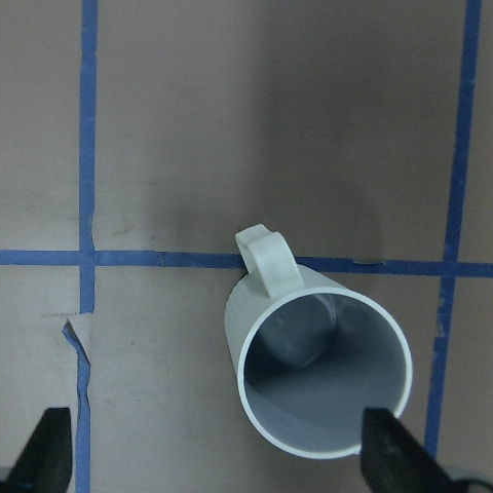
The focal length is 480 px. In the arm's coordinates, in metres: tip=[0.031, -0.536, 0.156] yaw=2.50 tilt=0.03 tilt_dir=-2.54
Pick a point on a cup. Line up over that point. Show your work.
Cup: at (320, 354)
Spot straight below the gripper: (194, 313)
Gap right in the image ≈ 0.084 m
Gap up in the image ≈ -0.029 m
Image right, in the arm's axes = (cos(yaw), sin(yaw)) = (cos(2.50), sin(2.50)) = (-0.801, 0.598)
Image up, in the arm's axes = (-sin(yaw), cos(yaw)) = (-0.598, -0.801)
Move = gap right · image right + gap up · image up = 0.084 · (-0.801, 0.598) + (-0.029) · (-0.598, -0.801) = (-0.050, 0.073) m
Target = tip + move = (0.031, -0.536) + (-0.050, 0.073) = (-0.019, -0.463) m
Length of the move = √((-0.050)² + 0.073²) = 0.088 m
Already lined up (within 0.02 m)? 0.088 ≥ 0.02, so no
